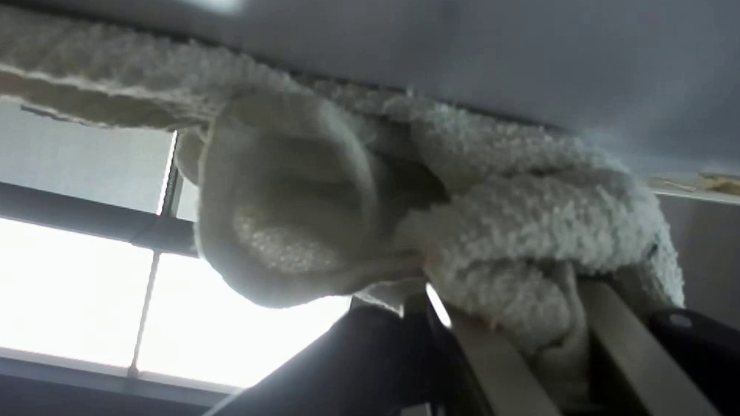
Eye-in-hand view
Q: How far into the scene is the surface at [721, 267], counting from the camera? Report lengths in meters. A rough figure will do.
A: 2.06
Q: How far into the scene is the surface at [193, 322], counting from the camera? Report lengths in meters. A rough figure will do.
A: 3.29
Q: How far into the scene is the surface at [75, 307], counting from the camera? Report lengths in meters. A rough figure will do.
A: 3.18
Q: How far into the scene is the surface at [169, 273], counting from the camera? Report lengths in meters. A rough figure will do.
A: 3.23
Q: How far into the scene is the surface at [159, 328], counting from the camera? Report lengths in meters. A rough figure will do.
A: 3.29
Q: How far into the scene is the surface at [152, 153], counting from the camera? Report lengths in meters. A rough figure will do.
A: 3.29
